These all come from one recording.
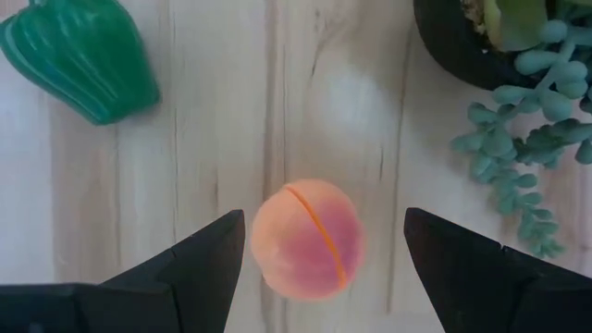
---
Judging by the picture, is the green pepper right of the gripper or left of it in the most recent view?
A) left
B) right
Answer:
A
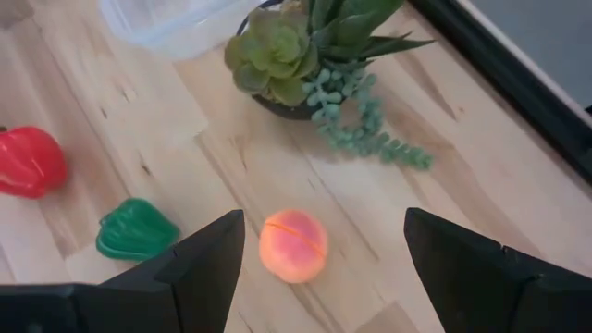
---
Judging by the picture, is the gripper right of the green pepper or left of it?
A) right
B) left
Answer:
A
